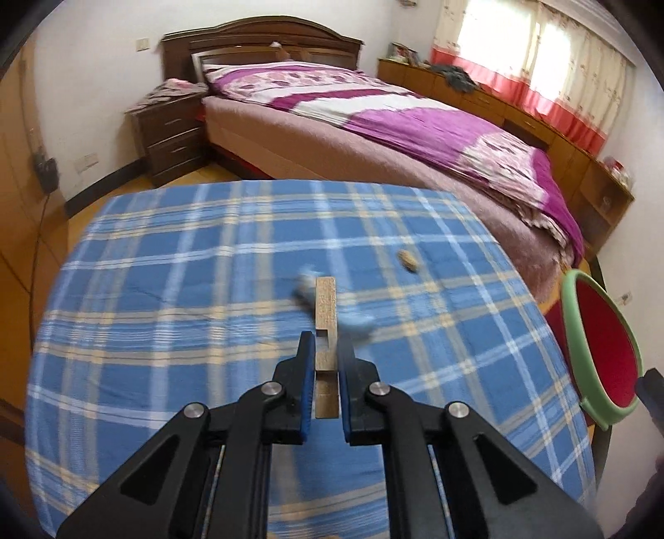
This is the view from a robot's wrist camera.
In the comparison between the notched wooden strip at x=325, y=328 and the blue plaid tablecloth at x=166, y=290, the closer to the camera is the notched wooden strip.
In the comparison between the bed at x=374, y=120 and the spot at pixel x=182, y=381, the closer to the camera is the spot at pixel x=182, y=381.
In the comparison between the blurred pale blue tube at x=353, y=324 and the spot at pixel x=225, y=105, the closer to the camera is the blurred pale blue tube at x=353, y=324.
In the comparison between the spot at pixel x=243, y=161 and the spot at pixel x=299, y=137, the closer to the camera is the spot at pixel x=299, y=137.
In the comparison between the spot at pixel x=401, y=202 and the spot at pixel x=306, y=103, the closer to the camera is the spot at pixel x=401, y=202.
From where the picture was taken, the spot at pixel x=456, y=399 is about one hundred sixty-one millimetres away.
